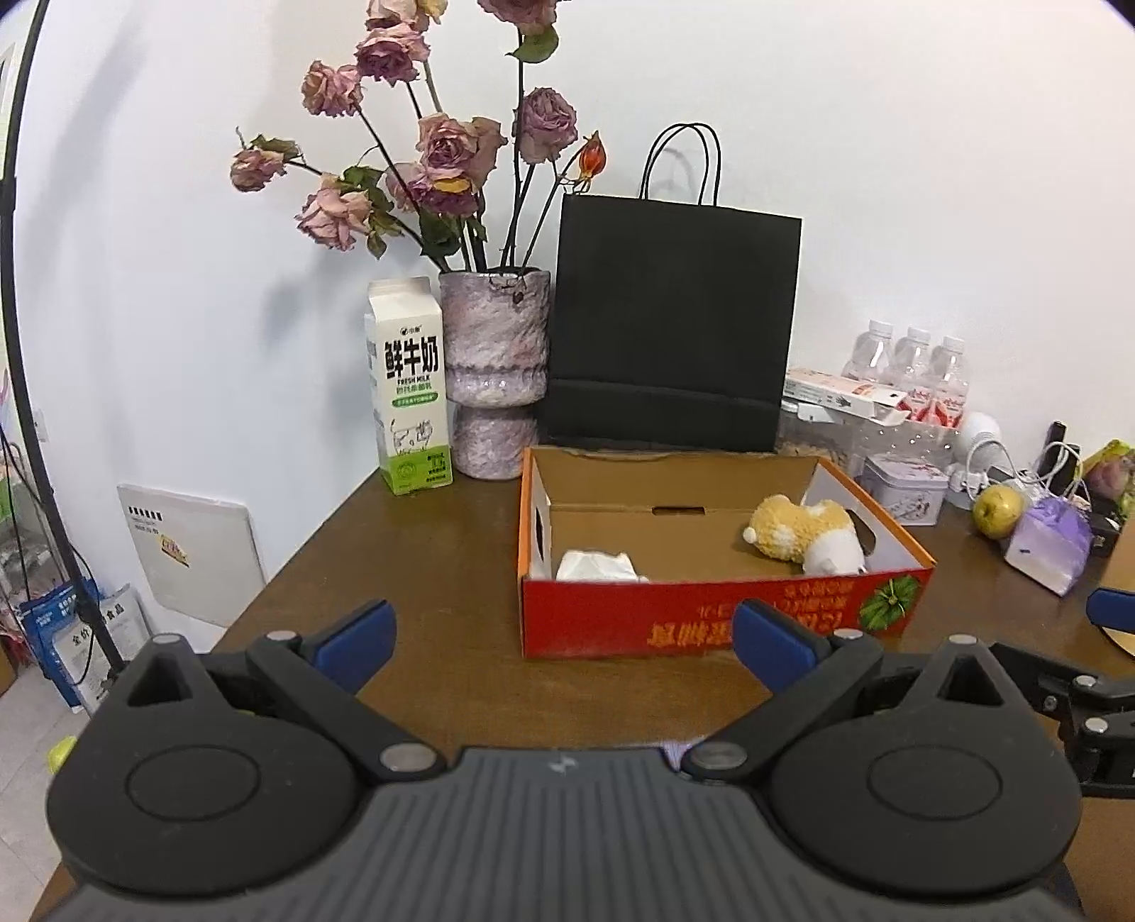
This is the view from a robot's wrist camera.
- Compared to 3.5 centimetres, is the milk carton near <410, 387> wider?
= Yes
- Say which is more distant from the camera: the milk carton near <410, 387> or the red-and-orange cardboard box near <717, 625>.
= milk carton
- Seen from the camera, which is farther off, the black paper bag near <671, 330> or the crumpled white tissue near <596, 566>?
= black paper bag
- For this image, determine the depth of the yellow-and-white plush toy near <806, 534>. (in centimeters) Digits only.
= 44.3
